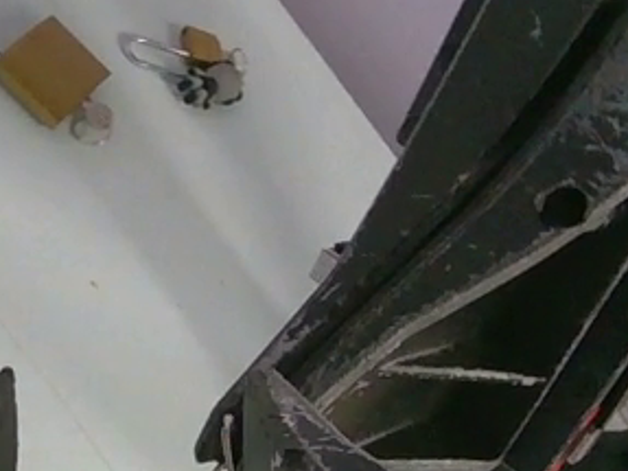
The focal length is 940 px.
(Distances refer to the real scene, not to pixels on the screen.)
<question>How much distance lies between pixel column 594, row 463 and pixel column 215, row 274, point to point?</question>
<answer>0.23 meters.</answer>
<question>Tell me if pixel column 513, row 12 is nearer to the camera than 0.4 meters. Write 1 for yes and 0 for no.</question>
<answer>1</answer>
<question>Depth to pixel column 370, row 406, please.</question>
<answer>0.19 meters.</answer>
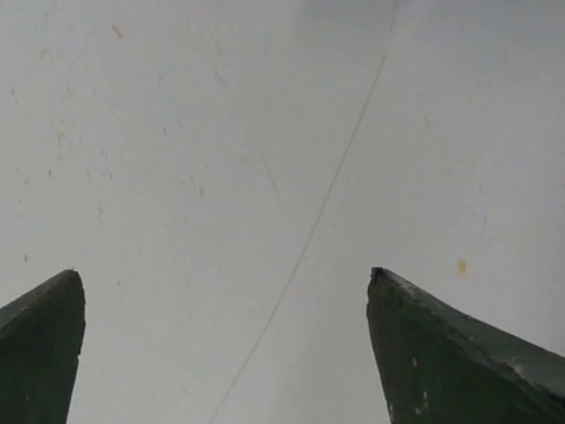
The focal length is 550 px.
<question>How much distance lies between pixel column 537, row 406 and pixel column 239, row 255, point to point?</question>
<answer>0.19 meters.</answer>
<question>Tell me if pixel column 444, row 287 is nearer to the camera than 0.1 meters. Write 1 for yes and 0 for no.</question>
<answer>0</answer>
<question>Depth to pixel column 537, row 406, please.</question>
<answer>0.07 meters.</answer>
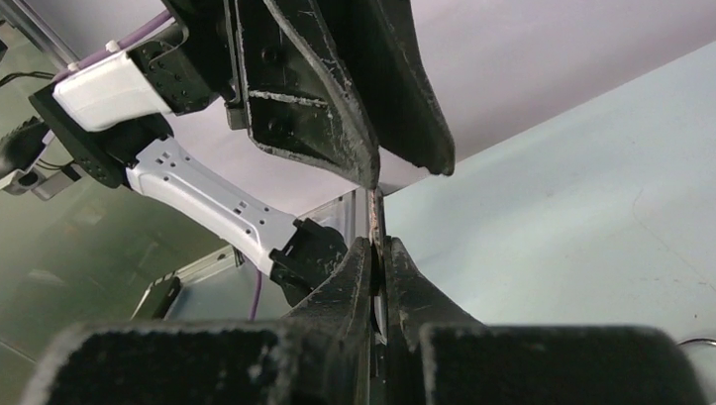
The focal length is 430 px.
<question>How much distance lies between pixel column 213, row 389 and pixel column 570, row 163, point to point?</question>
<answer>0.62 meters.</answer>
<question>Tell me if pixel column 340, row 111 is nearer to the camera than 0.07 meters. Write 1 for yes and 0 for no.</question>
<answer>0</answer>
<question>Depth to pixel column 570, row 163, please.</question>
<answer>0.57 meters.</answer>
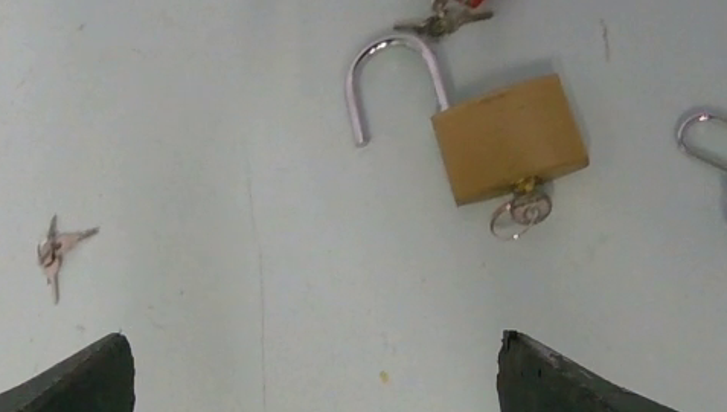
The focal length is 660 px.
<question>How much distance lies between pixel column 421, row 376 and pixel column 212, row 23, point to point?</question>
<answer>0.26 meters.</answer>
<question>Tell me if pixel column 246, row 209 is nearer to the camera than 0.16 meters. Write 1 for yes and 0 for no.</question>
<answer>0</answer>
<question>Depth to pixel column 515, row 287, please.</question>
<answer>0.33 meters.</answer>
